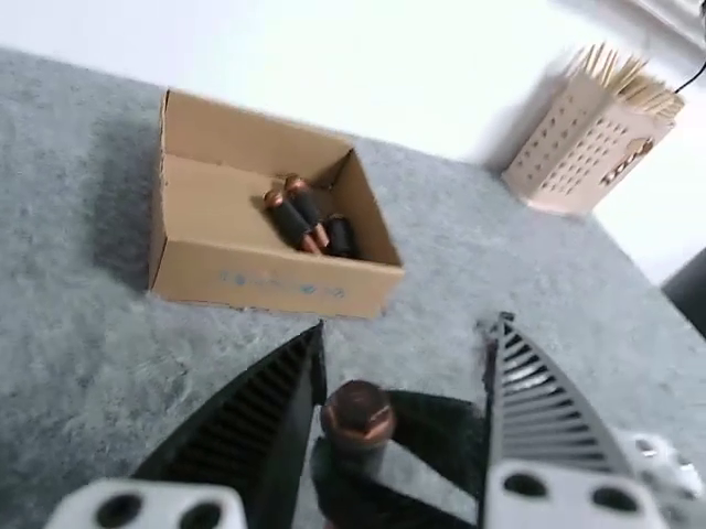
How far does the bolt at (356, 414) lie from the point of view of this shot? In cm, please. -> Depth: 13.6 centimeters.
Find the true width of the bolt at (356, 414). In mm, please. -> Somewhere near 21 millimeters.
